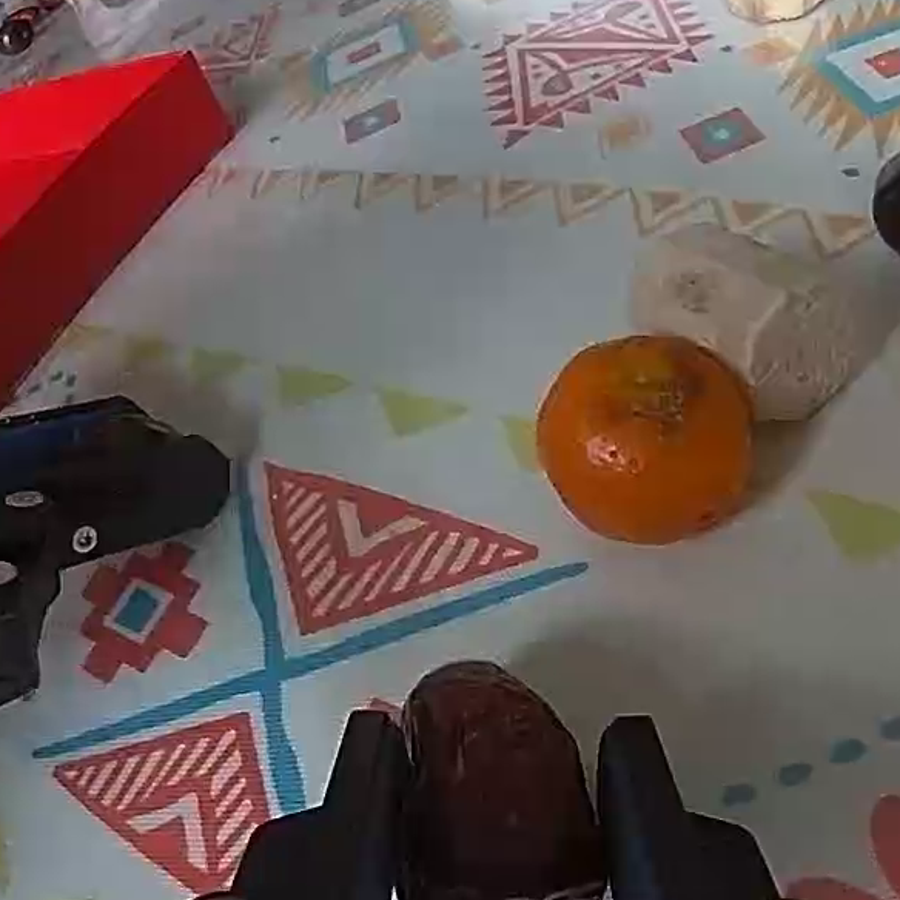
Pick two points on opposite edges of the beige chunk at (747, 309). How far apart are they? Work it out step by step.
True size ≈ 4.1 cm
Edge pixels: (654, 240), (845, 382)
Size in pixels = √((845 − 654)² + (382 − 240)²) = 238 px
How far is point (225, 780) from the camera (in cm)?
15.3
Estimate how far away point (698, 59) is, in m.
0.245
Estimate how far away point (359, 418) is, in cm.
19.6
